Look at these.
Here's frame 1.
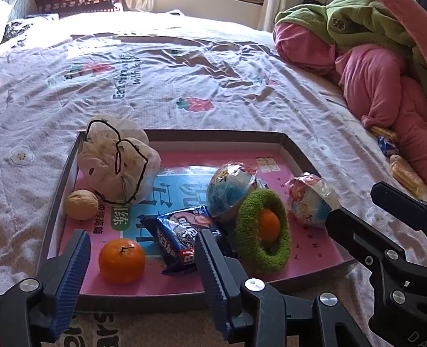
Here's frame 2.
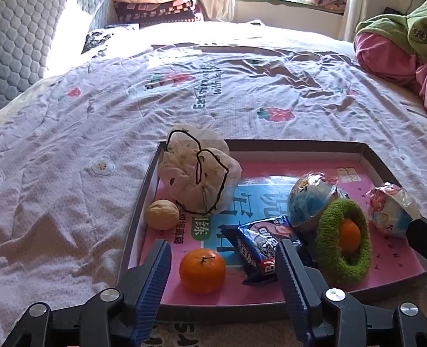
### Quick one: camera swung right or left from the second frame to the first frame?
right

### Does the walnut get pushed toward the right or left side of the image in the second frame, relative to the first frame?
right

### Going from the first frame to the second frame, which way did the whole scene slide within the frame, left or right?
right

